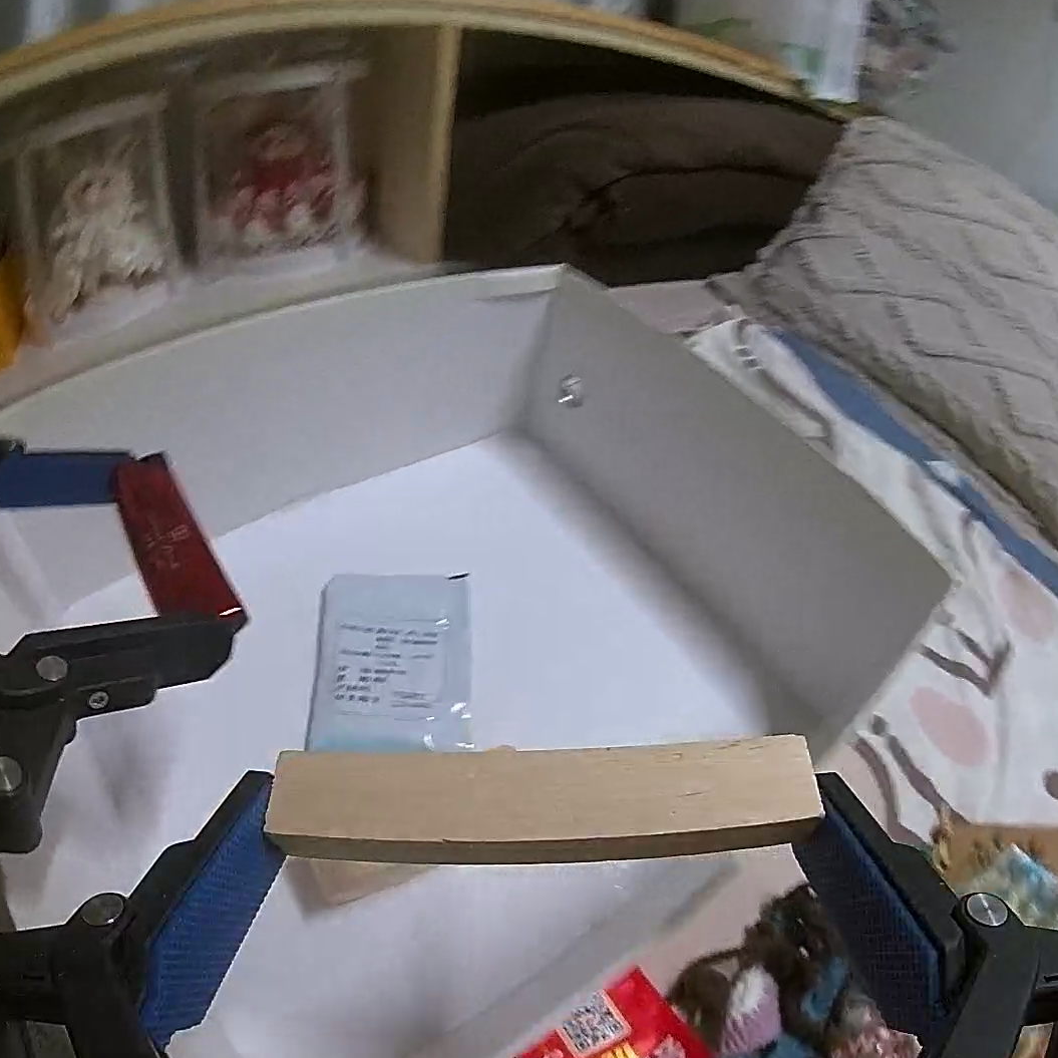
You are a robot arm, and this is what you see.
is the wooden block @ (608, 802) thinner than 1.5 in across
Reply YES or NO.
YES

